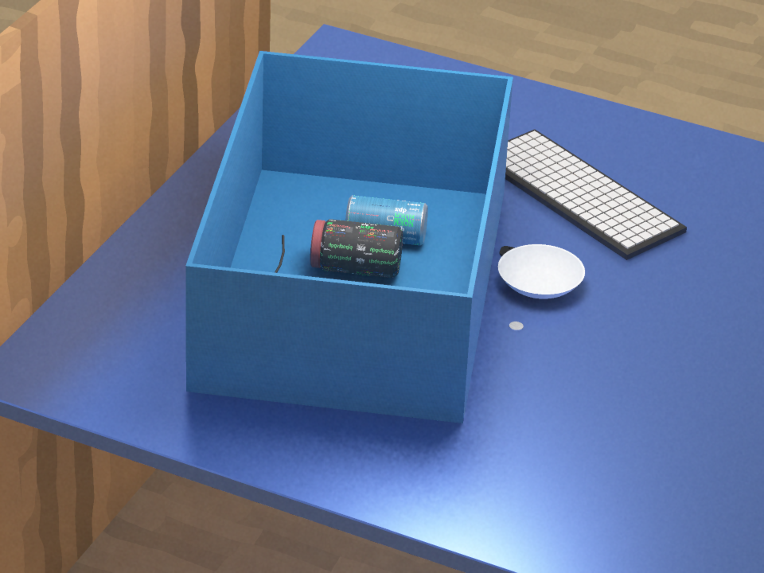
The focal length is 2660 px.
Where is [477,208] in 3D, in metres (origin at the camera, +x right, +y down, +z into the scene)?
(0.151, -0.123, 4.222)

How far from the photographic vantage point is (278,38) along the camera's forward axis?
612.9 centimetres

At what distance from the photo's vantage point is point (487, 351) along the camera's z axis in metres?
3.919

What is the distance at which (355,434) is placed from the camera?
12.290ft

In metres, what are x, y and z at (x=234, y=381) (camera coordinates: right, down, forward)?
(-0.211, 0.136, 3.790)

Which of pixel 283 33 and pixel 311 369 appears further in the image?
pixel 283 33

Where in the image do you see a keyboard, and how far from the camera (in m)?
(586, 196), 4.238 m

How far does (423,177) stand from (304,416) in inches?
24.66

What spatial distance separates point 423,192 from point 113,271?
0.535 meters

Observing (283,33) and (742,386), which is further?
(283,33)

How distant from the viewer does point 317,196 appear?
4.234 meters

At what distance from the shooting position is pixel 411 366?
3732mm

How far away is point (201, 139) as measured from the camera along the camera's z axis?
4620 millimetres

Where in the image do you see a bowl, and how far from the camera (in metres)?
(541, 270), 4.087 metres

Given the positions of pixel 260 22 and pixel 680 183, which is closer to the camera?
pixel 680 183

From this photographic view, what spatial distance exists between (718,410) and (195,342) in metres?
0.757

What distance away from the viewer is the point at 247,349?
375.4cm

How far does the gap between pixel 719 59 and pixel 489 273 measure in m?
2.219

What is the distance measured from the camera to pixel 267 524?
4730mm
